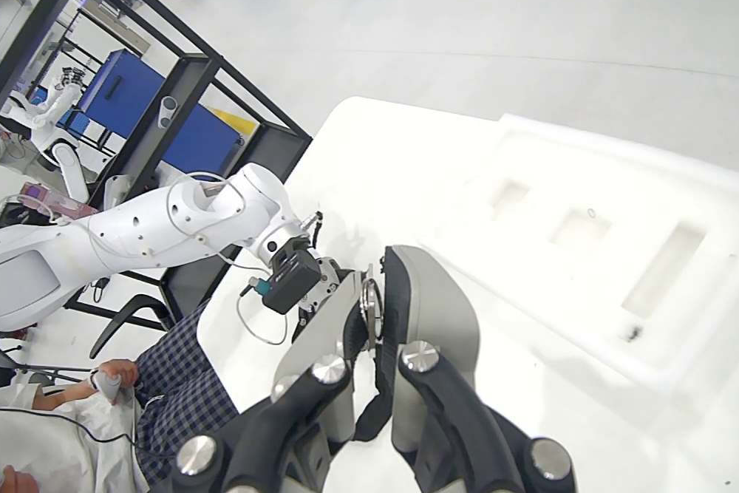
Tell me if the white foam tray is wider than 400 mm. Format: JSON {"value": false}
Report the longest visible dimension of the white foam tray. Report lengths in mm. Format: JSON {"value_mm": 302}
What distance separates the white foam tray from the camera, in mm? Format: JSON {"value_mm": 333}
